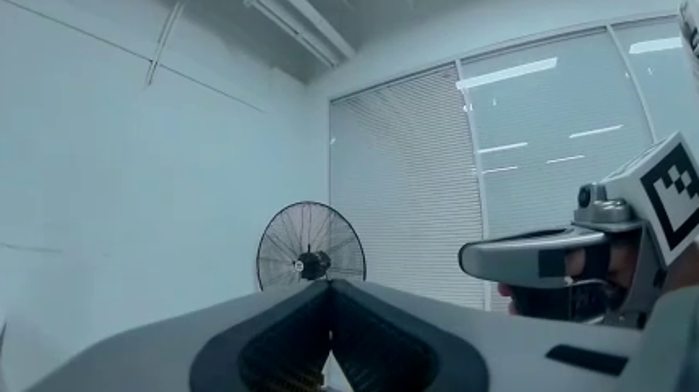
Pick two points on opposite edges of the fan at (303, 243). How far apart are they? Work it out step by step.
Real span ≈ 64.6 cm
Edge pixels: (258, 248), (358, 238)
Span in pixels = sqrt((358 - 258)^2 + (248 - 238)^2) = 100 px
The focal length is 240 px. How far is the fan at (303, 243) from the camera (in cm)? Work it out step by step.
Distance from the camera = focal length * real span / span in pixels = 240 * 64.6 / 100 = 155.0 cm
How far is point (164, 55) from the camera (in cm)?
131.9
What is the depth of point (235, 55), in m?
1.83
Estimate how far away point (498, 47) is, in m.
1.44
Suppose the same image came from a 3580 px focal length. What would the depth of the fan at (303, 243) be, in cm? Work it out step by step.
Distance from the camera = focal length * real span / span in pixels = 3580 * 64.6 / 100 = 2312.7 cm
